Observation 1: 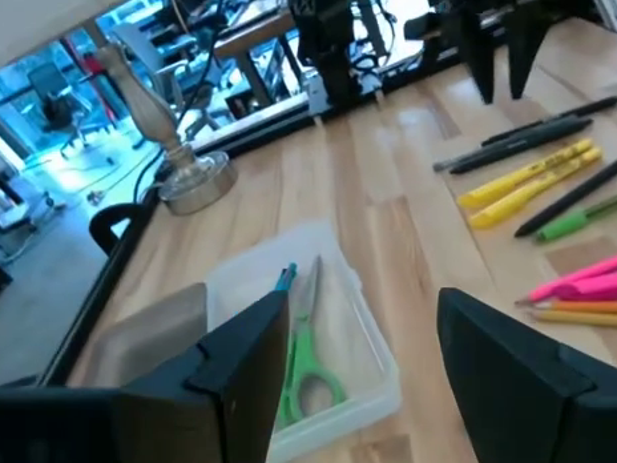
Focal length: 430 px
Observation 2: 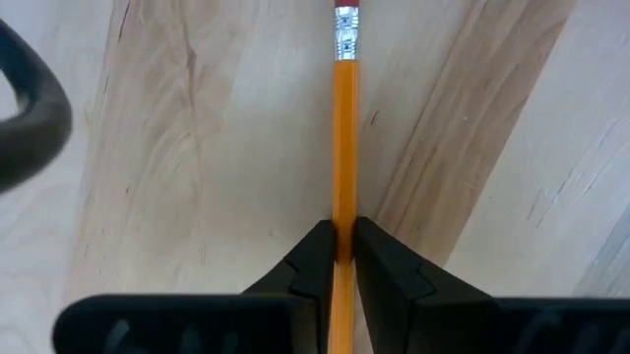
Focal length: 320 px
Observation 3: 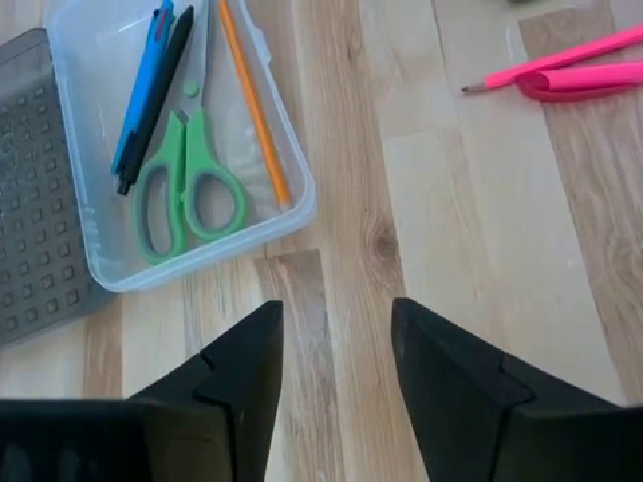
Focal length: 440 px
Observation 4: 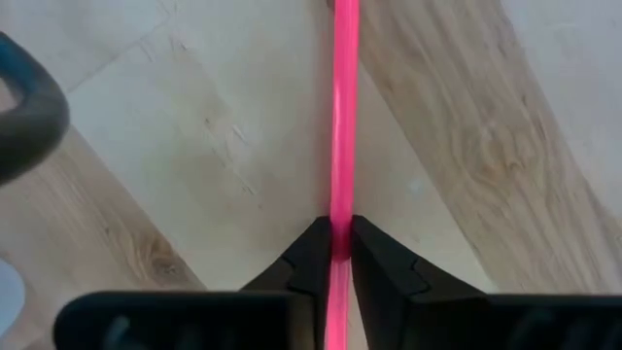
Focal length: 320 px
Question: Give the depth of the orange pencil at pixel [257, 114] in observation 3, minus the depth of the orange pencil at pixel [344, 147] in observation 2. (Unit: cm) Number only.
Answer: 18.1

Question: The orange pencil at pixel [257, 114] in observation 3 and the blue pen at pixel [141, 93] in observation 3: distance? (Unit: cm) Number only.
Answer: 8.2

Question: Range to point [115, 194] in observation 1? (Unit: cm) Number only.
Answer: 376.2

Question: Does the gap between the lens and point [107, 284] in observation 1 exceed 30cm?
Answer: Yes.

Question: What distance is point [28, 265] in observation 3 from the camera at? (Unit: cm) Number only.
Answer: 28.5

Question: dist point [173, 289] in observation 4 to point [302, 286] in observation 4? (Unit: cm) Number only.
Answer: 6.8

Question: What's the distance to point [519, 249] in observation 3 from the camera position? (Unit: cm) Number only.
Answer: 22.6

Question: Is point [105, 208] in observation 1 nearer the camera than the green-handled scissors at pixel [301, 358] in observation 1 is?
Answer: No.

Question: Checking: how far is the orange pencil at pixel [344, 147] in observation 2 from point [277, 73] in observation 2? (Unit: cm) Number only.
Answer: 2.8

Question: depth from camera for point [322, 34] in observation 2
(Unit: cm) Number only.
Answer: 8.6

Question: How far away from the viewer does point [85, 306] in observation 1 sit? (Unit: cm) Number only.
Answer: 54.1

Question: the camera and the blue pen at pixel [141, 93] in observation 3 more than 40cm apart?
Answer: No.

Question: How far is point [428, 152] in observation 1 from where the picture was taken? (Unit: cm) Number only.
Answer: 50.8

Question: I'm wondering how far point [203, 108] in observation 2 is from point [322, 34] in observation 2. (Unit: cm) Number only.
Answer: 4.0

